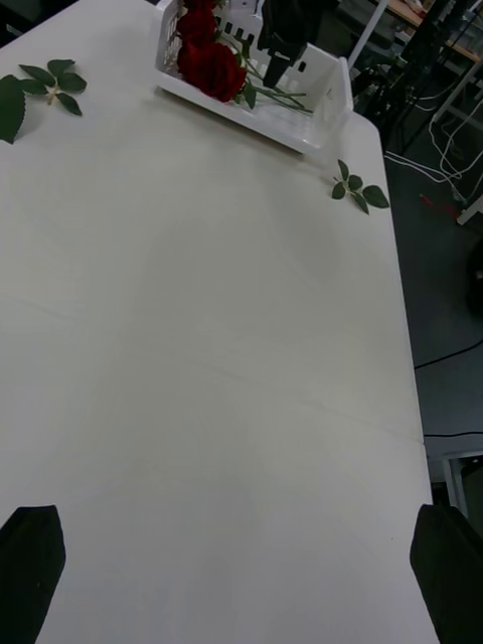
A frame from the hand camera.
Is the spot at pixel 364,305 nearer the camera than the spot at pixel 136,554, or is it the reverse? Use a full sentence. Looking at the spot at pixel 364,305 and the spot at pixel 136,554, what sits nearer the lens is the spot at pixel 136,554.
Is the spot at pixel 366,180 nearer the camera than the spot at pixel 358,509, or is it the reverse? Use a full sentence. Looking at the spot at pixel 366,180 and the spot at pixel 358,509, what sits nearer the lens is the spot at pixel 358,509.
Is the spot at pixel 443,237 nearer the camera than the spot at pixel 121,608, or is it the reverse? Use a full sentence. Looking at the spot at pixel 443,237 and the spot at pixel 121,608, what sits nearer the lens is the spot at pixel 121,608.
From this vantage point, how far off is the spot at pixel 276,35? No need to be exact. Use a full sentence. The estimated depth of the spot at pixel 276,35 from the camera is 60 cm.
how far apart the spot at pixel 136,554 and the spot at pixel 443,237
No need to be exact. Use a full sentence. Taking depth into account, the spot at pixel 136,554 and the spot at pixel 443,237 are 262 cm apart.
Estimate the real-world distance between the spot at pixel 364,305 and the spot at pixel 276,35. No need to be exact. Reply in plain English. Straight-line distance, the spot at pixel 364,305 to the spot at pixel 276,35: 44 cm.
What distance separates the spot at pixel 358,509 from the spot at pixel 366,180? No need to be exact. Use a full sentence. Between the spot at pixel 358,509 and the spot at pixel 366,180, the distance is 66 cm.
